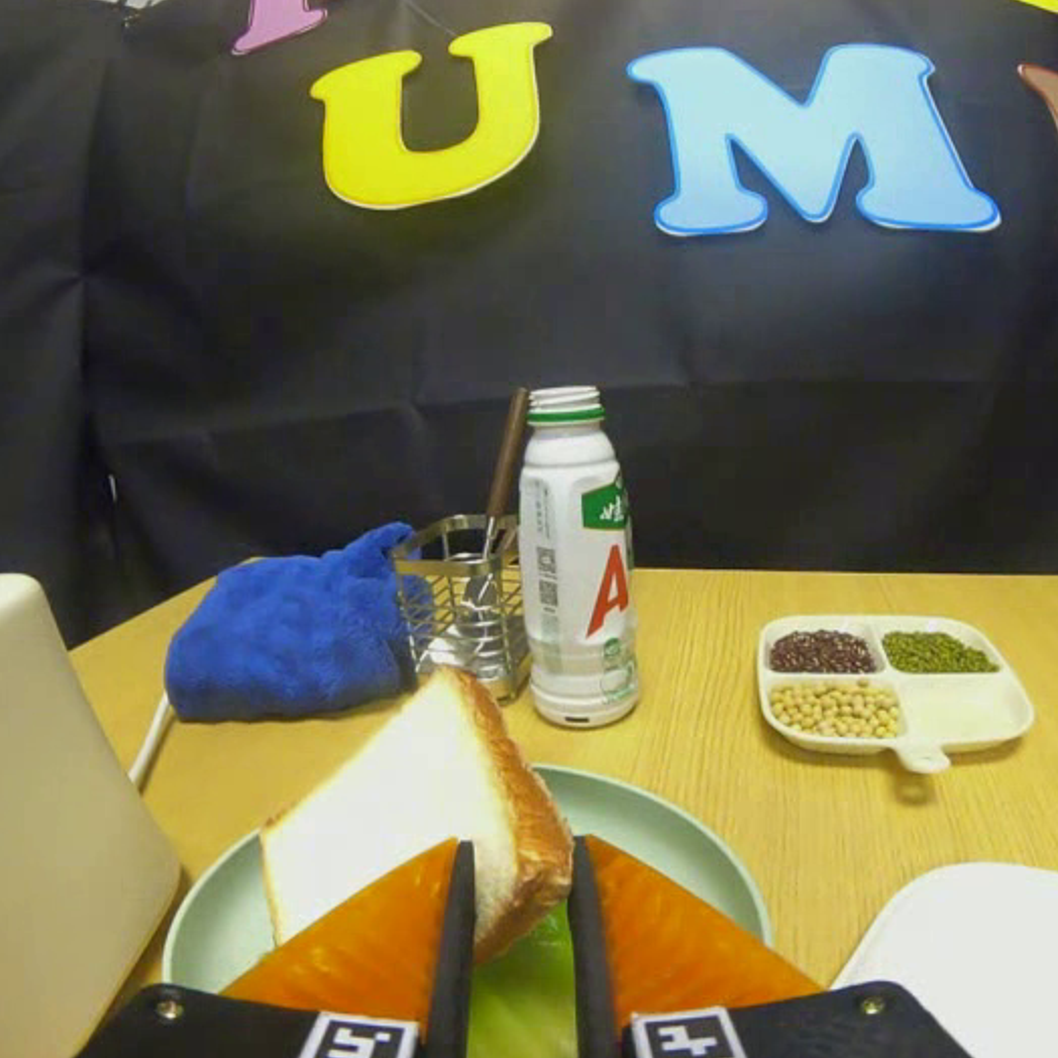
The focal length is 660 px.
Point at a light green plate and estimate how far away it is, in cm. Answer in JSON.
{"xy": [681, 840], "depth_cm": 23.9}
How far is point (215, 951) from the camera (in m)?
0.19
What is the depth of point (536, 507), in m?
0.35
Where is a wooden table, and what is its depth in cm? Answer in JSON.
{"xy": [1032, 802], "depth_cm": 23.9}
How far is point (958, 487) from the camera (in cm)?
57.7
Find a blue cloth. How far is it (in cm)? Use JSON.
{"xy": [293, 635], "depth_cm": 41.8}
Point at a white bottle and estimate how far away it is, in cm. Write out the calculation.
Position in the image: (576, 560)
Endpoints: (519, 561), (630, 553)
Size in pixels = √((630 - 519)² + (561 - 553)²) = 111 px
Actual size ≈ 6.0 cm
Distance = focal length · actual size / size in pixels = 660 · 6.0 / 111 = 35.7 cm
